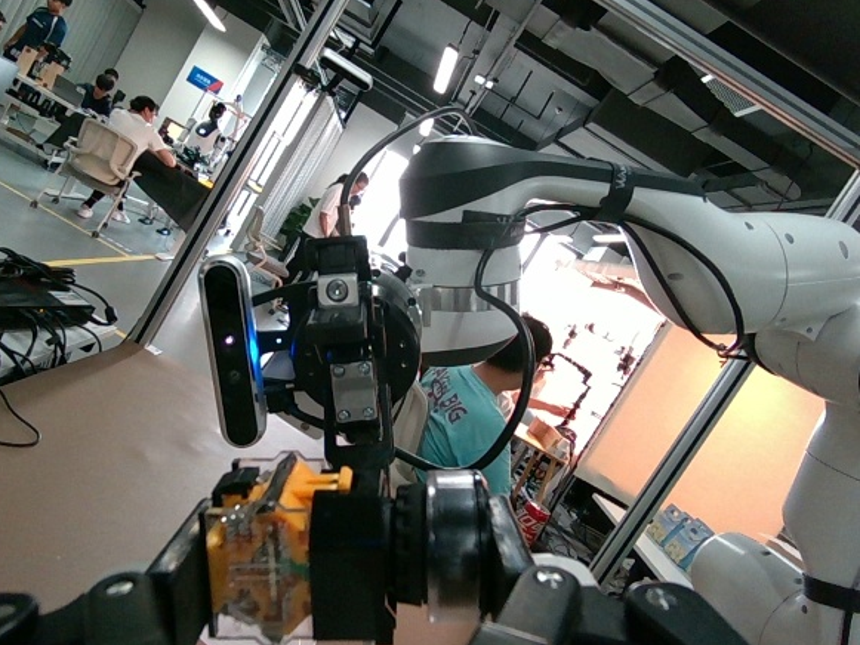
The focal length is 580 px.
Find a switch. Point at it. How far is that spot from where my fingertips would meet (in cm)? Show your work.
Where the fingertips would meet: pixel (354, 520), depth ≈ 16.4 cm
Switch: pixel (268, 562), depth ≈ 12.4 cm
Ahead = object depth - fingertip depth = 12.4 - 16.4 = -4.0 cm
Right of the fingertips ≈ -1.6 cm
Down from the fingertips ≈ -0.6 cm
Distance = √(ahead² + right² + down²) = √((-4.0)² + (-1.6)² + (-0.6)²) = 4.3 cm
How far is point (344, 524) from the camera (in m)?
0.125
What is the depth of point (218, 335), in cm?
27.8
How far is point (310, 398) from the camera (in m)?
0.329
